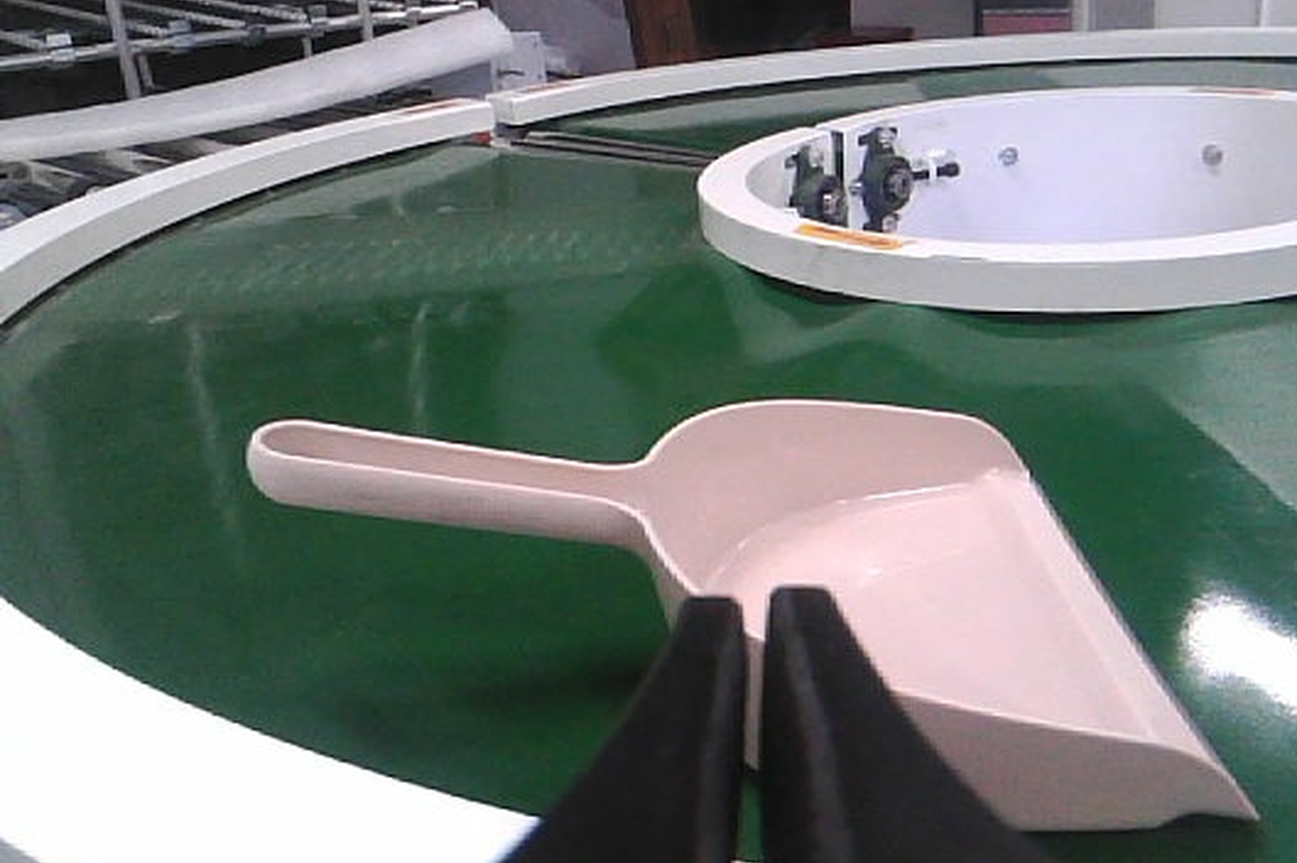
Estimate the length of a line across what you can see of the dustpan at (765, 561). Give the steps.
True span ≈ 29.2 cm
Edge pixels: (264, 428), (1147, 663)
Apparent span = sqrt((1147 - 264)^2 + (663 - 428)^2) = 914 px
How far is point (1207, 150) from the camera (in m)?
1.193
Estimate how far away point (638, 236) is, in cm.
96.6
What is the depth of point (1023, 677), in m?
0.385
